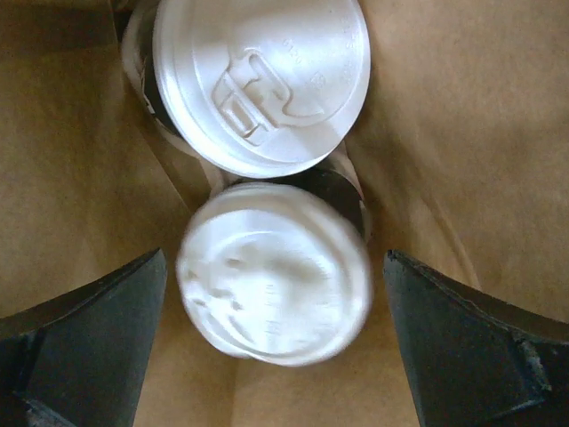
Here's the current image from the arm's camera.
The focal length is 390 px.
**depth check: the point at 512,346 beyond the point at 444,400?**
no

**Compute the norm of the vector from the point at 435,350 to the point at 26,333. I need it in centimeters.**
9.5 cm

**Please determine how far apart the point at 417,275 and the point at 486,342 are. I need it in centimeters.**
3.9 cm

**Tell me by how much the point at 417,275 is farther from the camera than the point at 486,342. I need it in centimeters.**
3.8 cm

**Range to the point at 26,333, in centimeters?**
6.9 cm

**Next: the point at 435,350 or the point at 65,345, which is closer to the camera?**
the point at 65,345

